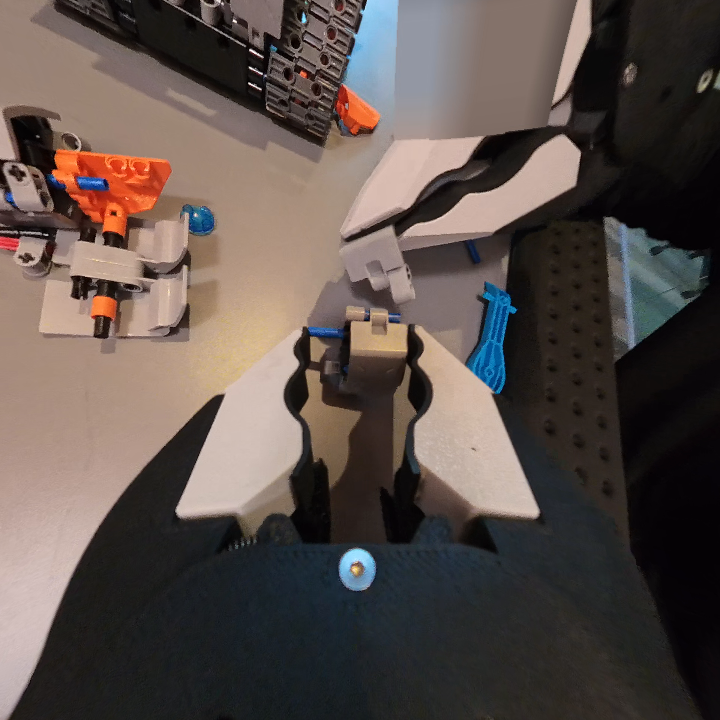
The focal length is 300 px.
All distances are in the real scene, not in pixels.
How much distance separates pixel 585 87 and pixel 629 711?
178 mm

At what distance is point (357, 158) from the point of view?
0.716 feet

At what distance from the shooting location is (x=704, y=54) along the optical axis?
111 millimetres

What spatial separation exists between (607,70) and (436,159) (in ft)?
0.233

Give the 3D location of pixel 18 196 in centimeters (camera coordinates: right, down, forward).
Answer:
(-12.1, -5.8, 10.7)

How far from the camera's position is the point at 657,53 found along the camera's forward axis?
4.17 inches

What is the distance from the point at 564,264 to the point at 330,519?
25.6 centimetres

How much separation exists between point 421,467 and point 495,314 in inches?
6.61

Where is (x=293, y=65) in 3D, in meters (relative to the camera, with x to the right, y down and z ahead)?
(-0.036, -0.160, 0.164)

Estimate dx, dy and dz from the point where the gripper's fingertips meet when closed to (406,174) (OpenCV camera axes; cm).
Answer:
(1.7, -5.1, -4.3)

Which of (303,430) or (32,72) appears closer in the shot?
(303,430)

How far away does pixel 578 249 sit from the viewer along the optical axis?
0.260 m

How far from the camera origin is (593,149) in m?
0.125

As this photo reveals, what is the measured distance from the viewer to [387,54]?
271 mm

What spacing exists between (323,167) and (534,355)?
0.619ft

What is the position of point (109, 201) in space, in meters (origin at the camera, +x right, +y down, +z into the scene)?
(-0.112, -0.071, 0.135)

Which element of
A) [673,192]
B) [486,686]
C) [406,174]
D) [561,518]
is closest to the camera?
[486,686]

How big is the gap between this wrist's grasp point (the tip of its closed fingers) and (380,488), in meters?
0.081

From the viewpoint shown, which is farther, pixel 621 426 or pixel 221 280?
pixel 621 426

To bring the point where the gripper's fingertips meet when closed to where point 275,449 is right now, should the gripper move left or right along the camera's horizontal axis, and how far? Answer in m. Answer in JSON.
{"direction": "left", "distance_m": 0.021}

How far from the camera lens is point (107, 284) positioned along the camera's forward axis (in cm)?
12.3

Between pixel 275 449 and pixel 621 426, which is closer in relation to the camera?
pixel 275 449

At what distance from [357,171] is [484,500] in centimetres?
22.4

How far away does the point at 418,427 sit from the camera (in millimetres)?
80

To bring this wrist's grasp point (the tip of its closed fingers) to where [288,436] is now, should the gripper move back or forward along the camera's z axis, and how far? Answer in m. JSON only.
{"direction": "back", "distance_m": 0.074}

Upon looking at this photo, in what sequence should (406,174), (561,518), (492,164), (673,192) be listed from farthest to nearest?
(673,192)
(492,164)
(406,174)
(561,518)

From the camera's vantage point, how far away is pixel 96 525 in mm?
110
